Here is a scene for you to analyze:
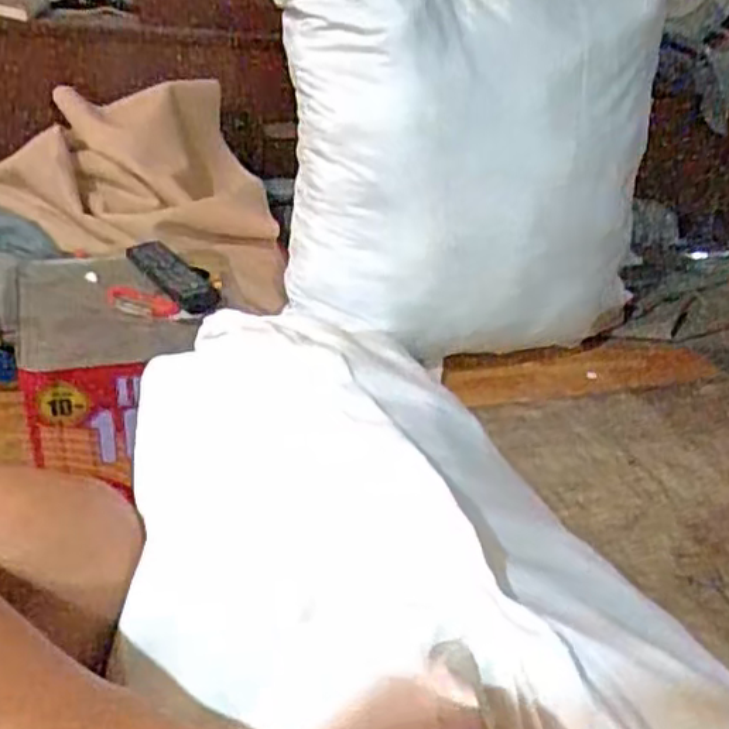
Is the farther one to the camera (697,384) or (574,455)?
(697,384)

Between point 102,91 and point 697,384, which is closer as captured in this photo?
point 697,384

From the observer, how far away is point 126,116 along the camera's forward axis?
1.33 metres

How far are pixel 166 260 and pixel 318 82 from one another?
30.9cm

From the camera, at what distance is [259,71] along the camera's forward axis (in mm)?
1274

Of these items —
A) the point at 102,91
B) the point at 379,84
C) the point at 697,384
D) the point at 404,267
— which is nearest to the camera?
the point at 379,84

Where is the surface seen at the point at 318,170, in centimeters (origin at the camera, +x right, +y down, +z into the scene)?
(-6.0, -25.6, 114.1)

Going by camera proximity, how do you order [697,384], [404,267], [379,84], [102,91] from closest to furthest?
1. [379,84]
2. [404,267]
3. [697,384]
4. [102,91]

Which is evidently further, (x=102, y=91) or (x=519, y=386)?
(x=102, y=91)

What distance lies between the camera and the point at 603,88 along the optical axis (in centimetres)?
113.6

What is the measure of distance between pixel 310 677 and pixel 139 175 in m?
1.09

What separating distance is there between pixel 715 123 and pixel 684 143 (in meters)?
0.07

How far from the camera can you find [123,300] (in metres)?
0.94

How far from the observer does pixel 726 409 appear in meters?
1.25

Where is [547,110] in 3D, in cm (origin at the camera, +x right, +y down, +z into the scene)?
(23.7, -32.8, 111.7)

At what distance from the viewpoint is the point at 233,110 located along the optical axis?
140.1cm

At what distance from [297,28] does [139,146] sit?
370 millimetres

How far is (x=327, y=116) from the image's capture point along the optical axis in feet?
3.61

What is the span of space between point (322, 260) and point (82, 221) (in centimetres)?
33.3

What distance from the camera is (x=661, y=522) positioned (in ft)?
3.39

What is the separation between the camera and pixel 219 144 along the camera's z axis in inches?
52.66

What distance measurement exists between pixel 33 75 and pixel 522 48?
34.72 inches

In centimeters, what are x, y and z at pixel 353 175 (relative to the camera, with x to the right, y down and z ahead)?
(-1.3, -23.9, 110.0)
